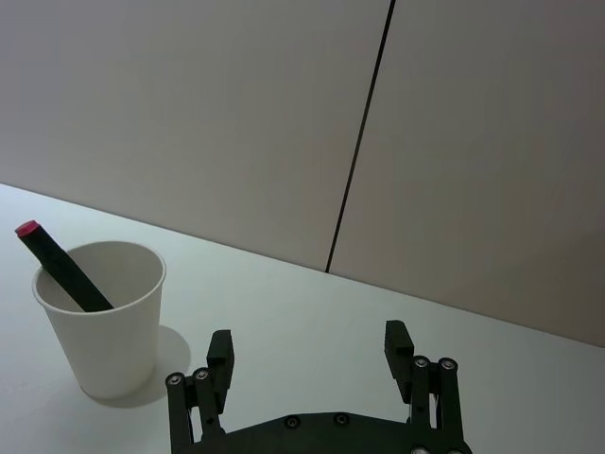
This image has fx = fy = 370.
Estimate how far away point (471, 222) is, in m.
0.42
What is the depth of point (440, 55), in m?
0.35
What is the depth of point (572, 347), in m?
0.46
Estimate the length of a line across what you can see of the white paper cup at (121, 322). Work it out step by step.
Actual size ≈ 12.7 cm
Edge pixels: (82, 246), (148, 376)
Size in pixels = √((148 - 82)² + (376 - 246)²) = 146 px
